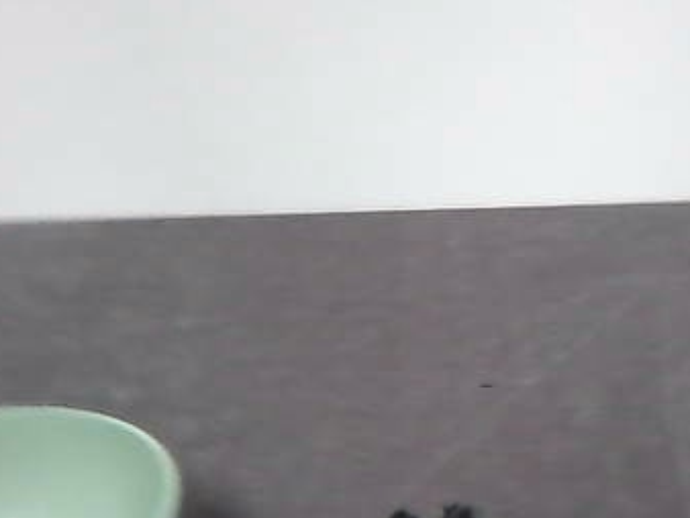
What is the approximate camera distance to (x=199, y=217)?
73.4cm

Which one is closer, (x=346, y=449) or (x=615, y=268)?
(x=346, y=449)

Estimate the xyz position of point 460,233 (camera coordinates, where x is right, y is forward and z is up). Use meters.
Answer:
(0.086, 0.686, 0.019)

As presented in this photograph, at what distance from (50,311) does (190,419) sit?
0.168 metres

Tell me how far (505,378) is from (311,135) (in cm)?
30.3

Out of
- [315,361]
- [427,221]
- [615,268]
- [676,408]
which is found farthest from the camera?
[427,221]

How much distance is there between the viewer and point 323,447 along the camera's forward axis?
423 millimetres

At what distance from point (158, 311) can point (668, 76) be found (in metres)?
0.406

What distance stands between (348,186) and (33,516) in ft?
1.346

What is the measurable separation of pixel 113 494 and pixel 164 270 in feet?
0.971

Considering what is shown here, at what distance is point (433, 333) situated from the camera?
52.9 cm

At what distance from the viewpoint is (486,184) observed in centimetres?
71.9

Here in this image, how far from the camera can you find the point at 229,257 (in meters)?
0.650

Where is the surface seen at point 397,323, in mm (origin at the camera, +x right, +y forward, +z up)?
(31, 543, -38)

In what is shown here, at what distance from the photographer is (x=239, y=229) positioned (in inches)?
27.78

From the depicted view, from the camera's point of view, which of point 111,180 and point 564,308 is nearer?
point 564,308

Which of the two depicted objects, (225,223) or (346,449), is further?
(225,223)

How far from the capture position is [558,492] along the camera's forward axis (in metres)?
0.381

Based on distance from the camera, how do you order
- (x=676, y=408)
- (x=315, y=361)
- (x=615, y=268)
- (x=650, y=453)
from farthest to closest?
(x=615, y=268) > (x=315, y=361) > (x=676, y=408) > (x=650, y=453)

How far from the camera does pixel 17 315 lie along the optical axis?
0.572m

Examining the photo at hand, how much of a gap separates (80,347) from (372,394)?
0.174 m

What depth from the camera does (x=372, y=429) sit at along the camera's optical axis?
1.424 feet

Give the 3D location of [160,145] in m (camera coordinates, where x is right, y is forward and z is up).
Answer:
(-0.138, 0.721, 0.085)
